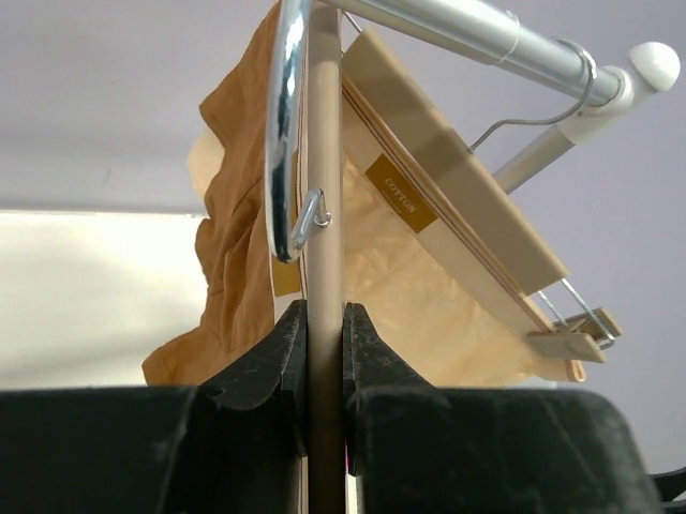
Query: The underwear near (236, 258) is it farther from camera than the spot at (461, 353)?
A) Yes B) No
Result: B
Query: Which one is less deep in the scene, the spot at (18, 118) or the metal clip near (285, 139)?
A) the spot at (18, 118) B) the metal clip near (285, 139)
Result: B
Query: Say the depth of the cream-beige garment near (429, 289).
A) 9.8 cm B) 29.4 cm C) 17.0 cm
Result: B
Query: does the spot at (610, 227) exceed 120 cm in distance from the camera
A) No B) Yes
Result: A
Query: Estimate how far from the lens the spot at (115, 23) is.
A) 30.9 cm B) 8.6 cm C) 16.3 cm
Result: A
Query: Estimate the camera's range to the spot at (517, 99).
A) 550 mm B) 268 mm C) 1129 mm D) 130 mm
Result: A
